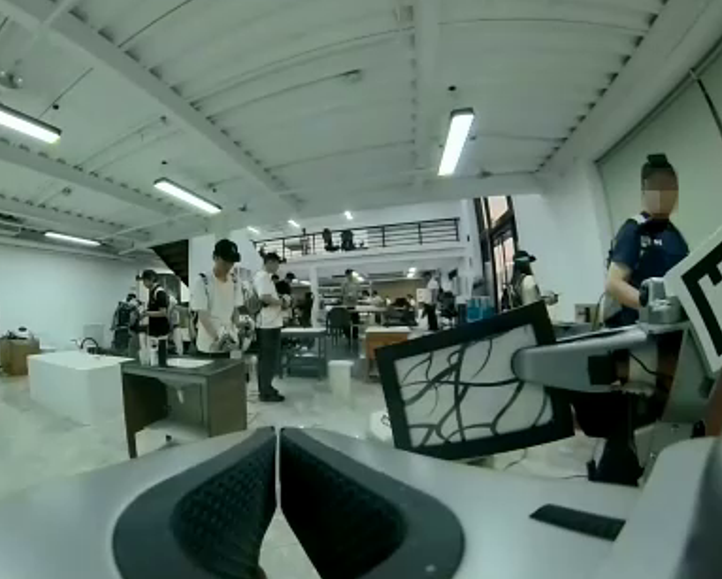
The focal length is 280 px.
Measured from the camera, the spot at (183,176) is 3.1 m away.
The spot at (279,527) sits 1.2 m from the camera.
The spot at (340,82) and the spot at (229,61) sit about 0.9 m from each other.
The spot at (340,82) appears at a camera distance of 2.1 m.
The distance separating the spot at (25,231) and the spot at (153,240) is roughly 2.5 m.
